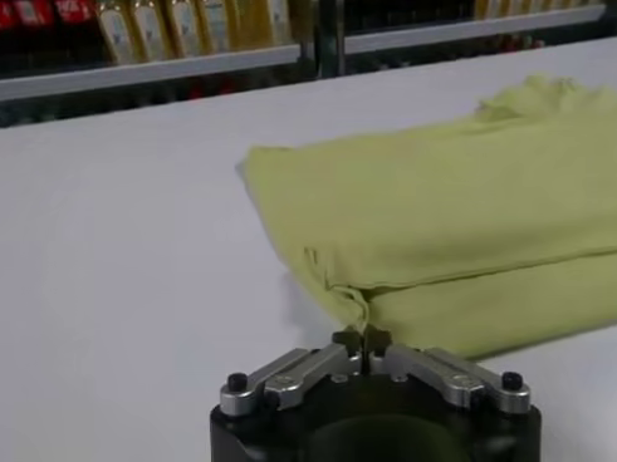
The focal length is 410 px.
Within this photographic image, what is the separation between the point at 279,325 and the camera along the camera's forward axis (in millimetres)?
246

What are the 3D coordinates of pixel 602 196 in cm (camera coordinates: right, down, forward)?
(23.9, -2.8, 31.6)

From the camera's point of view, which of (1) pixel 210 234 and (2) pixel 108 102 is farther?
(2) pixel 108 102

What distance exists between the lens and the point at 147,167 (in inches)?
16.36

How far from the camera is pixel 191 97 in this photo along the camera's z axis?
43.62 inches

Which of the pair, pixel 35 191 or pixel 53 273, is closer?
pixel 53 273

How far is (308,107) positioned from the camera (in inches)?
19.91

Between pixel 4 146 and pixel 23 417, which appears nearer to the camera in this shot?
pixel 23 417

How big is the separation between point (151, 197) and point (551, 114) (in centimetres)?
43.0

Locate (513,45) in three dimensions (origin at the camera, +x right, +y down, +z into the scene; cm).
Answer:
(65.2, -58.8, 126.2)

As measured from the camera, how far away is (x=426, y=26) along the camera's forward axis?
1.104 metres

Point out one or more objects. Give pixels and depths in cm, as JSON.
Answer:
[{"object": "shirt", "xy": [499, 214], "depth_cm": 30.5}]

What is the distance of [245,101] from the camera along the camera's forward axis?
53.2 centimetres

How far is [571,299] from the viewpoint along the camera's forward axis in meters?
0.241

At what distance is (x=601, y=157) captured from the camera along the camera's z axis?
1.201 ft

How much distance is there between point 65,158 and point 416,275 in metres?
0.378

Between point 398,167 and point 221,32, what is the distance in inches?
31.49

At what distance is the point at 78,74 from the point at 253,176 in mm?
772
